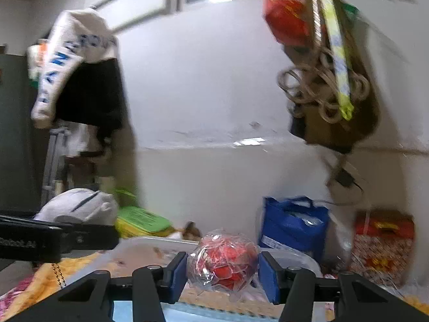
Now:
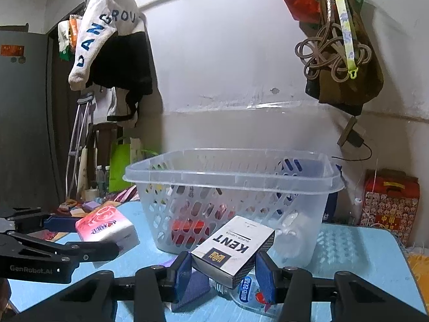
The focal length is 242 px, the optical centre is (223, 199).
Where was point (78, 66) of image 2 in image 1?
[42, 102]
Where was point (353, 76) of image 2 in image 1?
[347, 116]
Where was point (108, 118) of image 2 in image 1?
[80, 153]
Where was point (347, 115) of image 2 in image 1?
[337, 153]
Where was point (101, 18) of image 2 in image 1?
[67, 46]
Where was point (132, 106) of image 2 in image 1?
[102, 141]
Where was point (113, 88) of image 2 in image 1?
[82, 123]
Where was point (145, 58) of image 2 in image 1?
[116, 88]
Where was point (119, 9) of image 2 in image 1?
[89, 34]
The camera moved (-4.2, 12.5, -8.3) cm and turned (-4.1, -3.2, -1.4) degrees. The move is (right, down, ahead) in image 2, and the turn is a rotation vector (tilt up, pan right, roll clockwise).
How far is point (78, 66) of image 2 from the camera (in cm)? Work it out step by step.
Same point in image 1: (42, 102)
Lens distortion: too large to triangulate
Estimated depth ~ 81.7 cm
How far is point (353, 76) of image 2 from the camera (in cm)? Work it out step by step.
Same point in image 1: (347, 116)
Lens distortion: too large to triangulate
Estimated depth ~ 56.5 cm
